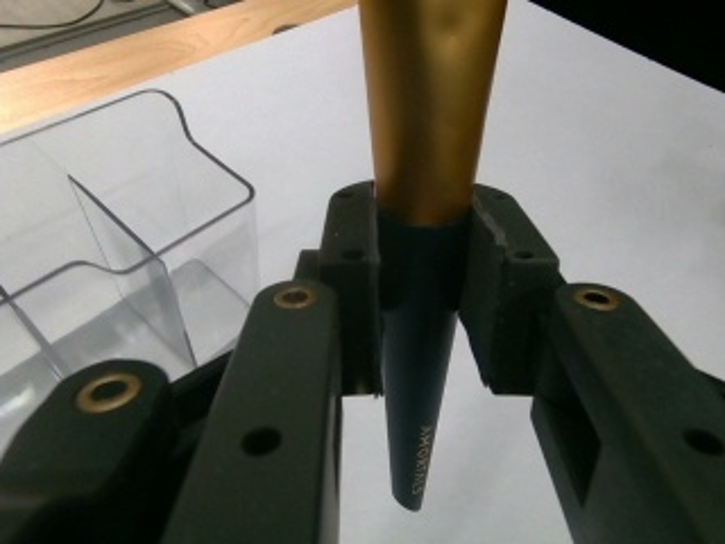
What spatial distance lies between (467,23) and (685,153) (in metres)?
0.417

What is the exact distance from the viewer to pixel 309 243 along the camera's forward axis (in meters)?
0.290

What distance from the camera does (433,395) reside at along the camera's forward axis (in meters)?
0.129

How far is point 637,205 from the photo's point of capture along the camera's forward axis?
347 mm

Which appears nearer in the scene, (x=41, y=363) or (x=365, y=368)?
(x=365, y=368)

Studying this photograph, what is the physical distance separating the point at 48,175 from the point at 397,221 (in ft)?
0.491

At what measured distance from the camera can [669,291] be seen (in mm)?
297

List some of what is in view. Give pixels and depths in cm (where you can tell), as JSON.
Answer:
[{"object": "clear organizer", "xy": [80, 282]}, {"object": "tapered handle", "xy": [424, 171], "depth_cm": 9.0}]

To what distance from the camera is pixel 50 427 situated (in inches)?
2.28

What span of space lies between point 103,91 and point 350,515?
1.191ft

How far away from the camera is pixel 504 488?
21.3 centimetres

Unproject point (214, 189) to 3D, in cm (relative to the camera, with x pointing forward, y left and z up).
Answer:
(20.3, 6.0, 3.3)

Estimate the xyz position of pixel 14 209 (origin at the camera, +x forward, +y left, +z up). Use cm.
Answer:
(18.1, 12.3, 2.2)

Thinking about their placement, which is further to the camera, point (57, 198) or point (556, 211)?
point (556, 211)

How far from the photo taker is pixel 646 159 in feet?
1.258

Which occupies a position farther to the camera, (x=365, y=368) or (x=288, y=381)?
(x=365, y=368)

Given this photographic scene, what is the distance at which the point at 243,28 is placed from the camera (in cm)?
47.7

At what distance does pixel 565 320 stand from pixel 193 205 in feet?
0.597
